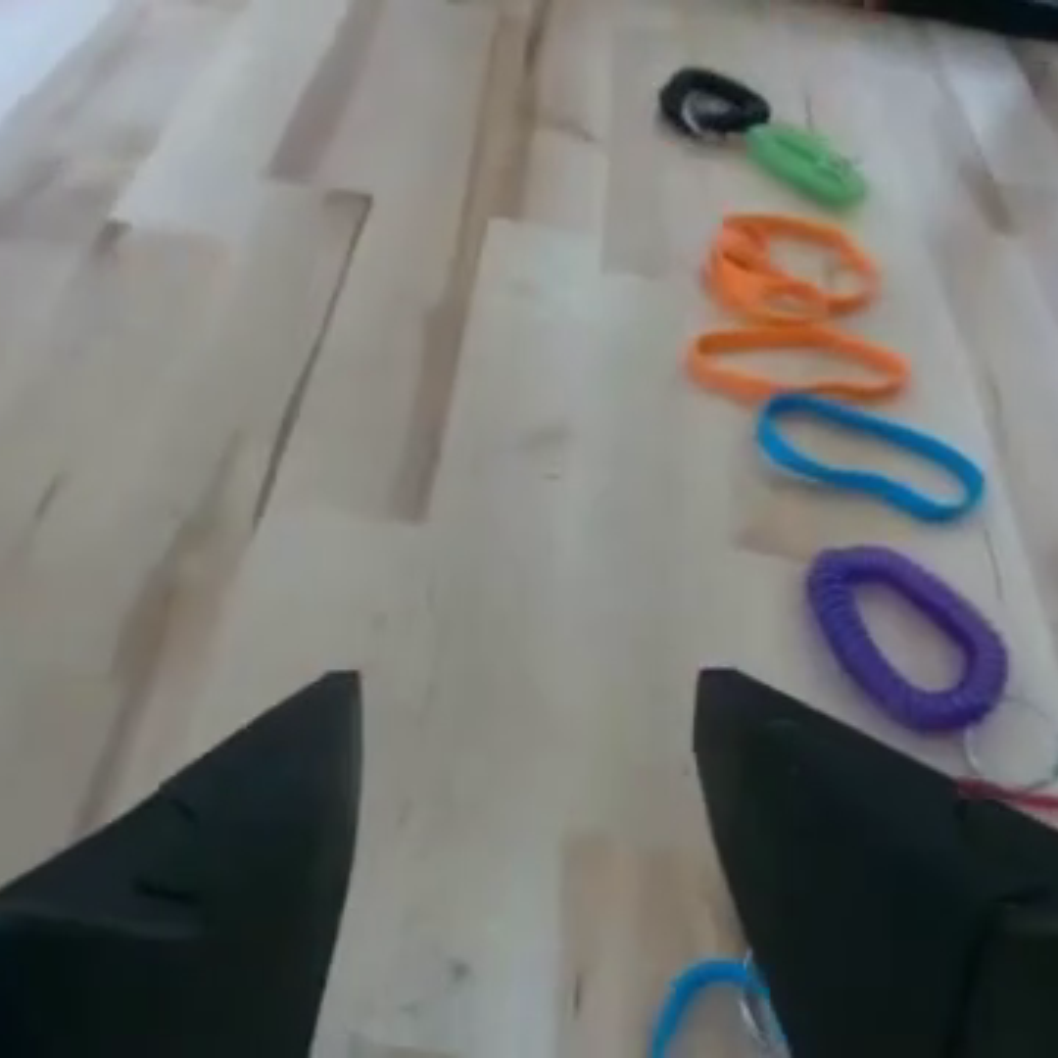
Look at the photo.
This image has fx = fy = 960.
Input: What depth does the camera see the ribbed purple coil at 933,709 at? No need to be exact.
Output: 23 cm.
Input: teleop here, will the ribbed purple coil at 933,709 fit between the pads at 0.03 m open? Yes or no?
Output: No.
